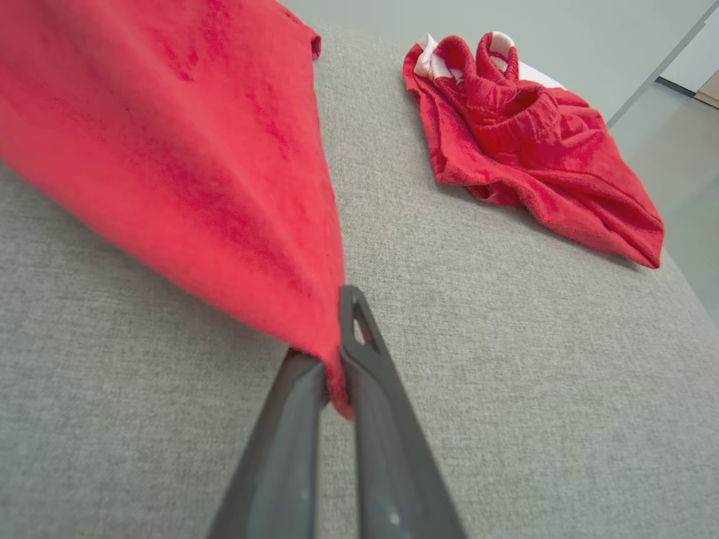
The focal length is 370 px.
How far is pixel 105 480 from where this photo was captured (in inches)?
3.49

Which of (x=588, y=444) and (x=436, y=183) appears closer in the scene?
(x=588, y=444)

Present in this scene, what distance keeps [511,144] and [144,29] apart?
0.634 ft

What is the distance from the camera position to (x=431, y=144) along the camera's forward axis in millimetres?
219

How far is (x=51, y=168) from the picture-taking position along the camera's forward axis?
4.48 inches

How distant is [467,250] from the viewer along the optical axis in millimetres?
188

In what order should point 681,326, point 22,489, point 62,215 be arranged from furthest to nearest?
point 681,326, point 62,215, point 22,489

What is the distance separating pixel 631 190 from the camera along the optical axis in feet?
0.74

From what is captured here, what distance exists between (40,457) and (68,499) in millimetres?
13

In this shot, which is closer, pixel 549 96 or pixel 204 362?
pixel 204 362

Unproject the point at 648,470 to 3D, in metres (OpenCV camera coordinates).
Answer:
(0.121, 0.084, 0.162)

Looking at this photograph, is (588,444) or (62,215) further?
(588,444)

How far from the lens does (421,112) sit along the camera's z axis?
0.24m

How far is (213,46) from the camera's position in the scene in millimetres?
162

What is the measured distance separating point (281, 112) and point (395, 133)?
0.293 ft

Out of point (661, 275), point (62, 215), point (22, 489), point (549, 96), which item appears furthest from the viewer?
point (661, 275)

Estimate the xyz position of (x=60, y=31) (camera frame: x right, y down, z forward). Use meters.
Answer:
(-0.110, -0.088, 0.121)

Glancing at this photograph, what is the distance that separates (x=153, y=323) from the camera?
112 millimetres

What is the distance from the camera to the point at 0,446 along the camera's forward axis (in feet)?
0.27

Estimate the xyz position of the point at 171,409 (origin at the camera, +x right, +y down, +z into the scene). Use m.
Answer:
(-0.055, 0.041, 0.102)

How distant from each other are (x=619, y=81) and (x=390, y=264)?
83.5 centimetres

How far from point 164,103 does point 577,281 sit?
21.7 cm

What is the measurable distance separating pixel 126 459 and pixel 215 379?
0.101ft
